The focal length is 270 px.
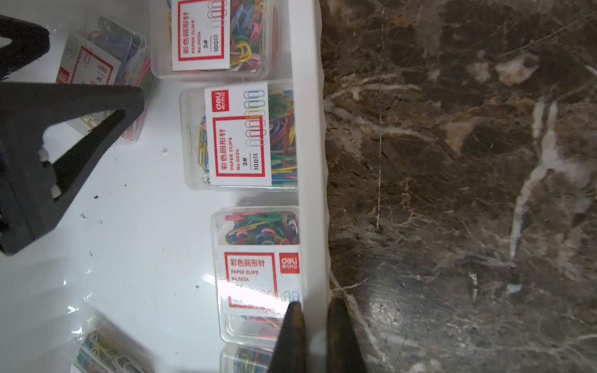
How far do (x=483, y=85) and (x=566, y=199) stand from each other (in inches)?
2.41

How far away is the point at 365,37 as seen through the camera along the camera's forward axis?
0.14 meters

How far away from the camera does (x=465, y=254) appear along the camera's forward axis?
0.14 m

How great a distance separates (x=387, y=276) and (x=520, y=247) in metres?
0.07

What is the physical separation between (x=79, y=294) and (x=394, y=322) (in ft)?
0.74

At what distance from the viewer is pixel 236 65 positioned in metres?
0.13

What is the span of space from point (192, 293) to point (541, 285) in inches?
7.73

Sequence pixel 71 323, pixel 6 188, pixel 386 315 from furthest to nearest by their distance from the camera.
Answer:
pixel 71 323 → pixel 386 315 → pixel 6 188

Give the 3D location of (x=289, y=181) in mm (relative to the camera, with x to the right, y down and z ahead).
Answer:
(-4, -3, 131)

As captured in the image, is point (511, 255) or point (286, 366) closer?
point (286, 366)

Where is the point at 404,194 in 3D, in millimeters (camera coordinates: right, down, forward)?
(57, 4, 141)

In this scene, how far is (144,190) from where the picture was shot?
0.19 metres

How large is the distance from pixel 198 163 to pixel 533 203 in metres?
0.17

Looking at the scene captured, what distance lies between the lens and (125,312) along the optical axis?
20.9 centimetres

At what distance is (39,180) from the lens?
0.384 feet

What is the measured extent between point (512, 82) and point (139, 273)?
0.25 metres

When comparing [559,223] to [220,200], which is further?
[220,200]

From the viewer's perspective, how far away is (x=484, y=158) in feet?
0.41

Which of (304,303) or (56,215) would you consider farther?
(56,215)

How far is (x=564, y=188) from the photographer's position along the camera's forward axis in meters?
0.12

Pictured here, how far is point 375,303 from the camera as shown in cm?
15.6

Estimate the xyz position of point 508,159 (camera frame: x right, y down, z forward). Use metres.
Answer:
(0.100, -0.012, 0.122)

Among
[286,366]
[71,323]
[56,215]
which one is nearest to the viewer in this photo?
[286,366]
